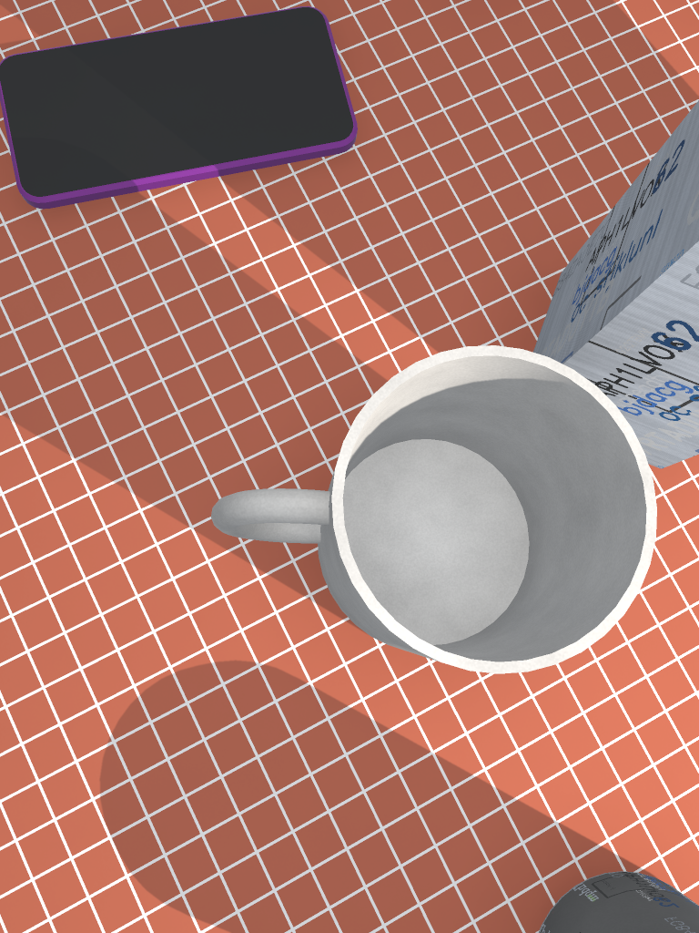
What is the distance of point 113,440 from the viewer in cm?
32.1

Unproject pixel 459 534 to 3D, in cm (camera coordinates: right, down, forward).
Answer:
(4.5, 2.8, 32.1)

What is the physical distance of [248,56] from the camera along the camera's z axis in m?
0.348

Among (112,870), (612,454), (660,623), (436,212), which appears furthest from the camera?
(436,212)

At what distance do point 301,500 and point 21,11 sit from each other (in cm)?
28.4

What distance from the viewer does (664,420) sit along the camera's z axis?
0.286 m

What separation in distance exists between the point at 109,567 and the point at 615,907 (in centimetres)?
22.2

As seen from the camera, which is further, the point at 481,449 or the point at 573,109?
the point at 573,109

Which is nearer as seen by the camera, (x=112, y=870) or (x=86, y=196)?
(x=112, y=870)

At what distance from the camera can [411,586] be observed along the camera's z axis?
315 millimetres

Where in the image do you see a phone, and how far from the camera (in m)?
(174, 106), 0.341 m

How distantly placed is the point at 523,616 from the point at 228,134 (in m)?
0.236

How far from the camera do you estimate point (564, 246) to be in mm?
352

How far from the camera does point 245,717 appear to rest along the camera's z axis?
0.305 metres

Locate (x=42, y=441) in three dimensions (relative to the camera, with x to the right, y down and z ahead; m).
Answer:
(-0.125, -0.010, 0.319)

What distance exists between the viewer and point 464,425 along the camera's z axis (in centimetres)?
29.8

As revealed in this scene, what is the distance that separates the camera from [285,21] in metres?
0.353

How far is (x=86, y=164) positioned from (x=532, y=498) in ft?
0.764
